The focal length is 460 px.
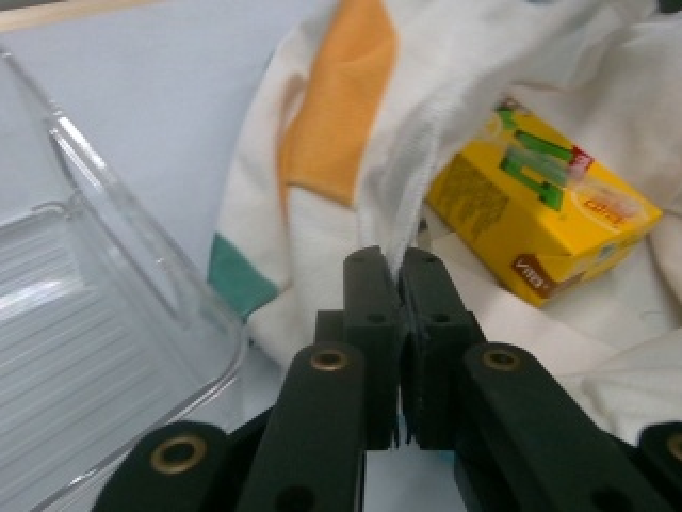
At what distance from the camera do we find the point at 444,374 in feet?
0.257

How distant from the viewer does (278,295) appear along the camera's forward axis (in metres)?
0.163

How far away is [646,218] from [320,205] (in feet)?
0.478

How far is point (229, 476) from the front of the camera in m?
0.058

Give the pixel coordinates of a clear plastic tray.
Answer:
(22, 289)

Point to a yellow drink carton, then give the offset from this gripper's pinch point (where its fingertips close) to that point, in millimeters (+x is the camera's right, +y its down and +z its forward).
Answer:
[533,210], offset (70, -27, 80)

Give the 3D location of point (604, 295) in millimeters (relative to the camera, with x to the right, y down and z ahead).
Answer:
(128, 19, 222)

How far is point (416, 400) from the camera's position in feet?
0.268

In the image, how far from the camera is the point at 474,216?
0.215m

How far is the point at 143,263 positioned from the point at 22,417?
7.2 cm

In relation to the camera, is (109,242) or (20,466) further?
(109,242)

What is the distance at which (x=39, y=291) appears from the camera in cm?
18.7

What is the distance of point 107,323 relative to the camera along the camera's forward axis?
0.182m

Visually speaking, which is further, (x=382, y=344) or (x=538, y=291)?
(x=538, y=291)

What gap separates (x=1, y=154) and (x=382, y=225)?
20.5 cm

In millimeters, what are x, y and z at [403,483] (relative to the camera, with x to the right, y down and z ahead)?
(22, 79, 160)

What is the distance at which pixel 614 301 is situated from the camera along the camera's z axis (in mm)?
221

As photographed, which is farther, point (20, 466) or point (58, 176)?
point (58, 176)

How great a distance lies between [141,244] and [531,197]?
0.569 ft
